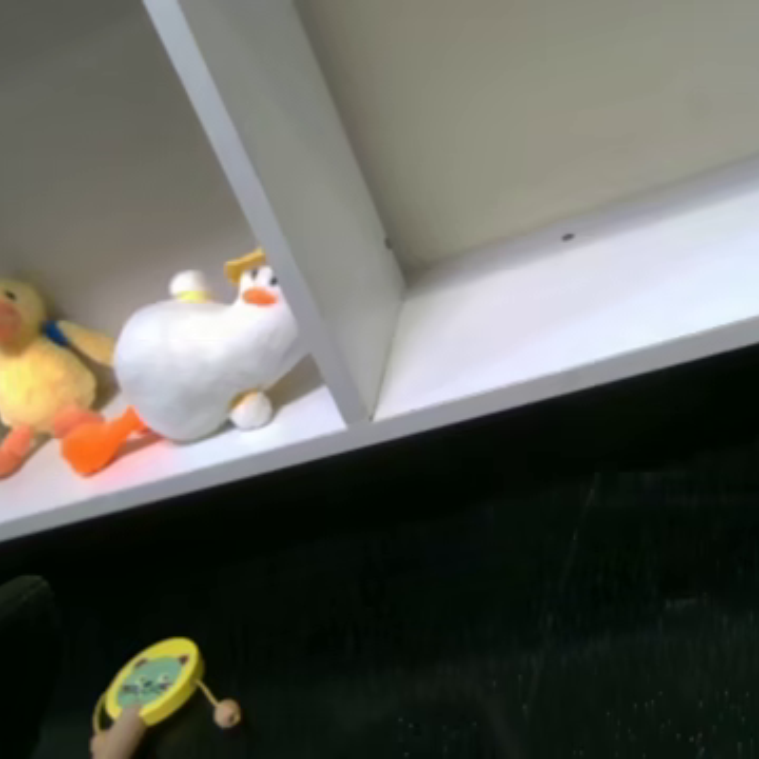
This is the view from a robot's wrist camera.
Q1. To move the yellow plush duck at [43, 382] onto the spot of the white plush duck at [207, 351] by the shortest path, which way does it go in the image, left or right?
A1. right

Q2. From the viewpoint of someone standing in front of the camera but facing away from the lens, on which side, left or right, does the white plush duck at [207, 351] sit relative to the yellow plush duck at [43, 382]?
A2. right

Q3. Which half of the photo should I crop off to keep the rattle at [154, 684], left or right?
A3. right

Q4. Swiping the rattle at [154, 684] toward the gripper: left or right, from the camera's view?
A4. right

